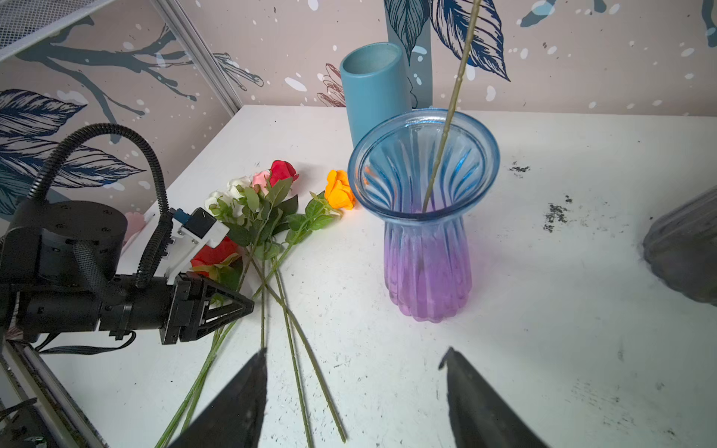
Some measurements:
Along the image's horizontal, which way should someone push the purple vase near 427,260 to move it toward the red rose near 282,170, left or right?
[a] right [b] left
b
If the arms must not cross, with one working from the image's left and the other from its right, which object goes to the right arm, the red rose near 282,170 or the purple vase near 427,260?
[a] the purple vase [b] the red rose
a
